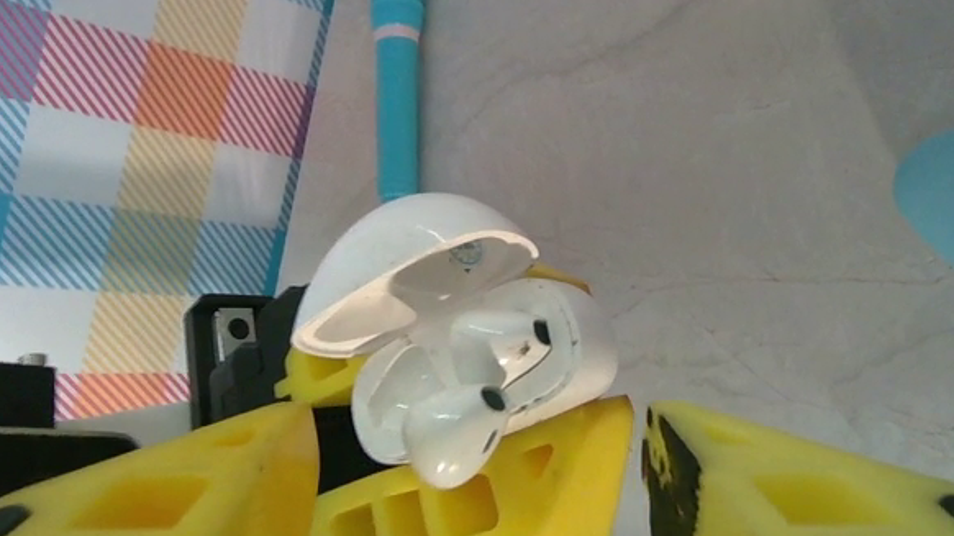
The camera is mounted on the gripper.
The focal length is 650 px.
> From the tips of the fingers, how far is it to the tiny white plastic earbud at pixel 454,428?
0.4 centimeters
